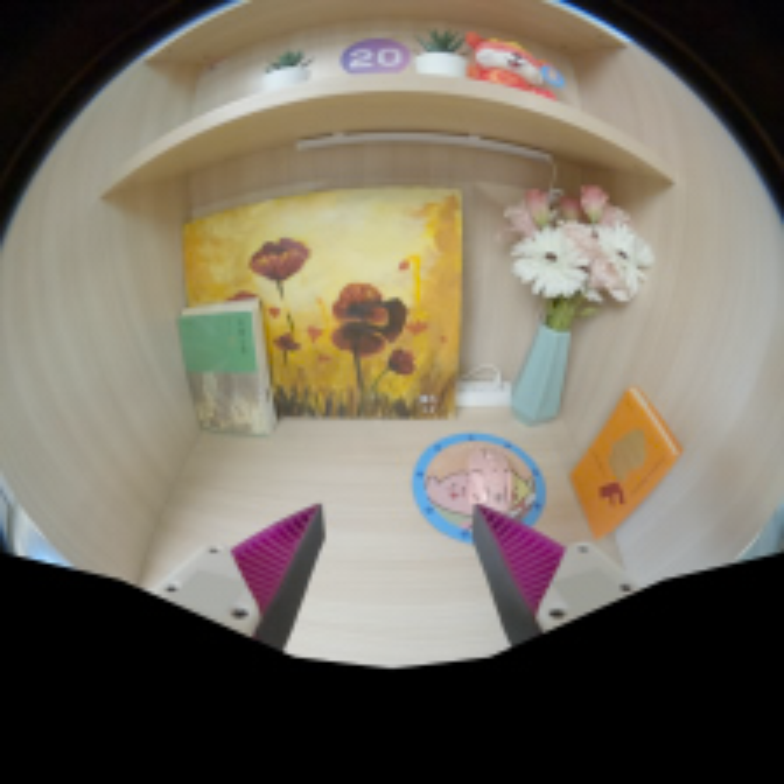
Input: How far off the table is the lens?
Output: Approx. 39.4 centimetres
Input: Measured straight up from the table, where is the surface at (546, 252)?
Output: Approx. 32.5 centimetres
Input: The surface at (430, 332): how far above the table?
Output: Approx. 16.9 centimetres
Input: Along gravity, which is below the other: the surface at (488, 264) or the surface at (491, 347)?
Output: The surface at (491, 347)
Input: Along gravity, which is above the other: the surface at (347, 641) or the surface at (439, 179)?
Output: The surface at (439, 179)
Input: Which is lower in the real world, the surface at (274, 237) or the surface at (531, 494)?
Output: The surface at (531, 494)
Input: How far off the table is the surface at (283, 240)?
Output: Approx. 32.3 centimetres
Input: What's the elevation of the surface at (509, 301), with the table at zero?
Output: Approx. 19.5 centimetres
